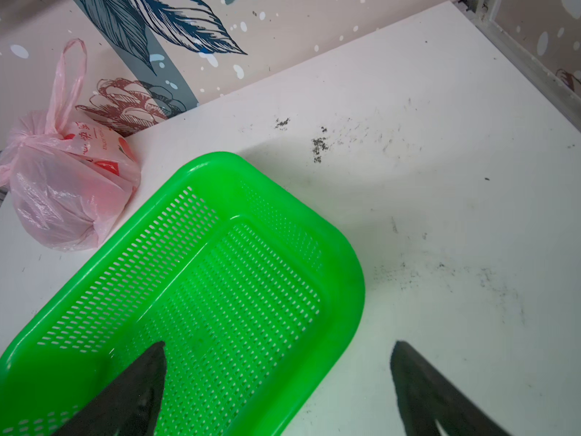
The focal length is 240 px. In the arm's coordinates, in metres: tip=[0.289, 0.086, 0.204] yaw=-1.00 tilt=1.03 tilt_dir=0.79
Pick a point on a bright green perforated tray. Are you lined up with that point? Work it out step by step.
Bright green perforated tray: at (226, 273)
Where the gripper would land if lowered straight down: (326, 361)
Error right in the picture: about -0.146 m
Error up in the picture: about 0.100 m
Picture right, in the arm's axes = (cos(yaw), sin(yaw)) = (cos(-1.00), sin(-1.00)) = (0.540, -0.841)
Picture up, in the arm's axes = (-sin(yaw), cos(yaw)) = (0.841, 0.540)
Move = error right * picture right + error up * picture up = -0.146 * (0.540, -0.841) + 0.100 * (0.841, 0.540) = (0.005, 0.177) m
Goal = tip + move = (0.289, 0.086) + (0.005, 0.177) = (0.294, 0.263) m
Length of the move = sqrt(0.005^2 + 0.177^2) = 0.177 m
Lined up (within 0.02 m)? 0.177 >= 0.02, so no
